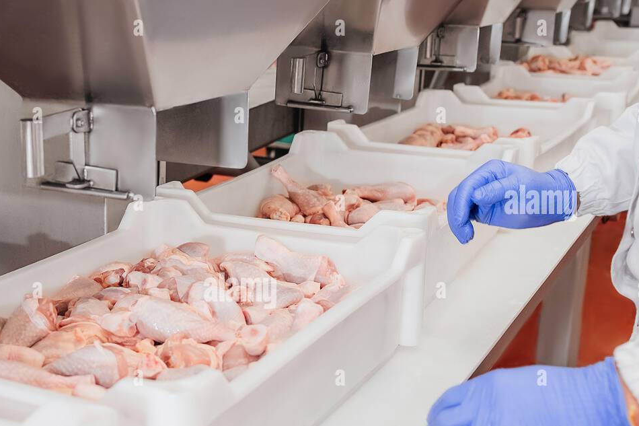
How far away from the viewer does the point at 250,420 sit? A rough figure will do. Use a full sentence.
The camera is separated from the point at 250,420 by 4 ft.
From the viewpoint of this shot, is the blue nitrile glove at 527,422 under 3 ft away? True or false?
false
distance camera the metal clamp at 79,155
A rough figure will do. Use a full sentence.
From where the picture was taken, the metal clamp at 79,155 is about 5 ft away.
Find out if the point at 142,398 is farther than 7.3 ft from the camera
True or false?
false
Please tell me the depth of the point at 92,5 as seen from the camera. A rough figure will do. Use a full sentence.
The photo places the point at 92,5 at a depth of 4 ft.
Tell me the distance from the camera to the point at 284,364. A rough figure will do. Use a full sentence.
Seen from the camera, the point at 284,364 lies at a depth of 4 ft.
